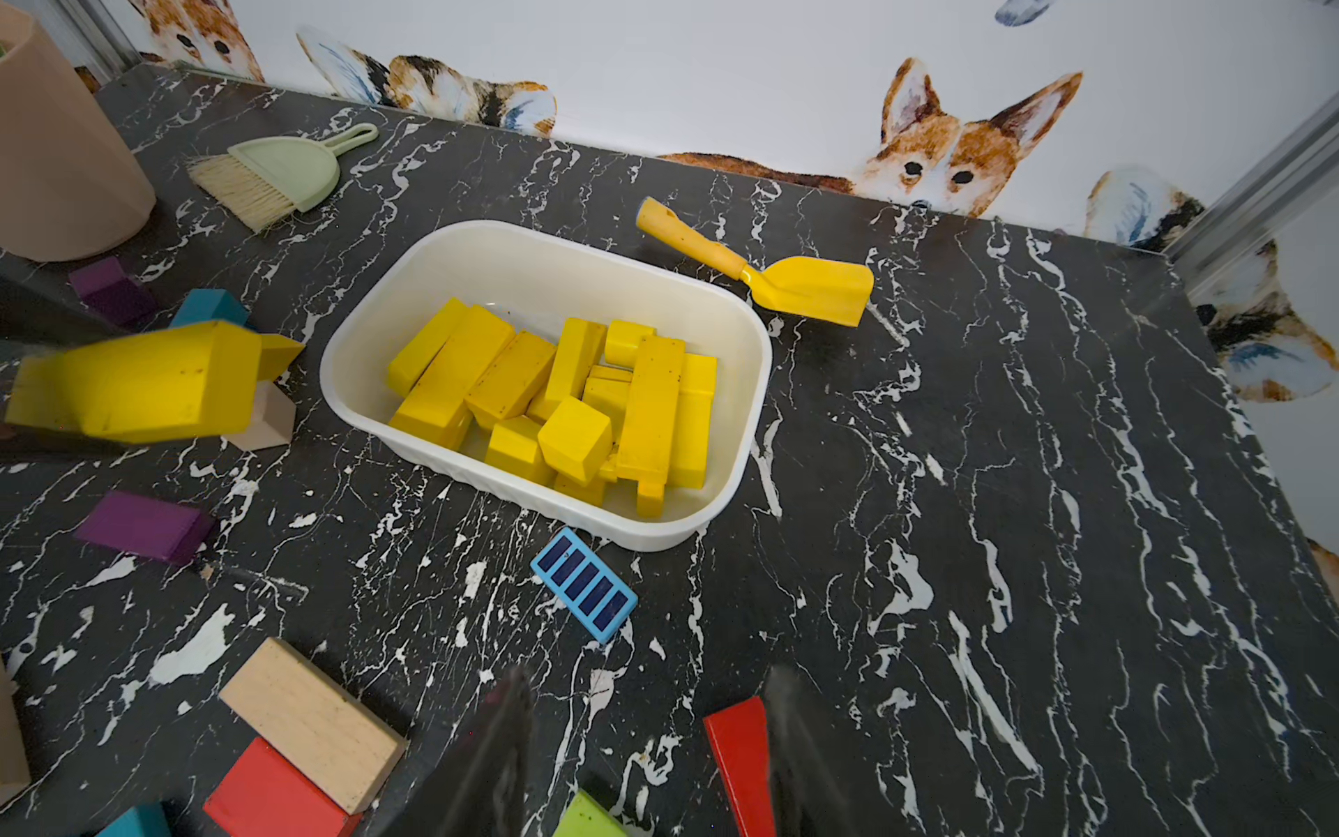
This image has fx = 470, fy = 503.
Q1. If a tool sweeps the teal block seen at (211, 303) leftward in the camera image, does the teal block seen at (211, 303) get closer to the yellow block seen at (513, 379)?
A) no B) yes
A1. A)

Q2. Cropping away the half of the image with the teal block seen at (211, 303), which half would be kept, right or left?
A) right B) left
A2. A)

